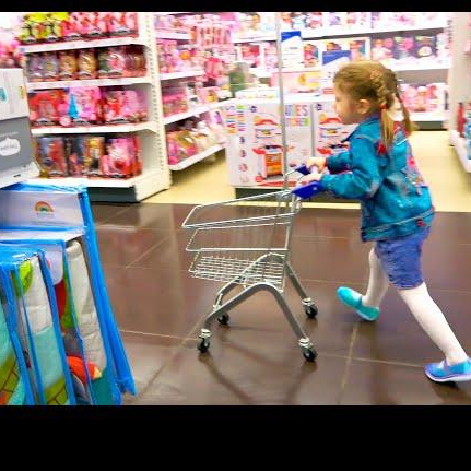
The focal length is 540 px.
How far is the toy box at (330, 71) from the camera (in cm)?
478.1
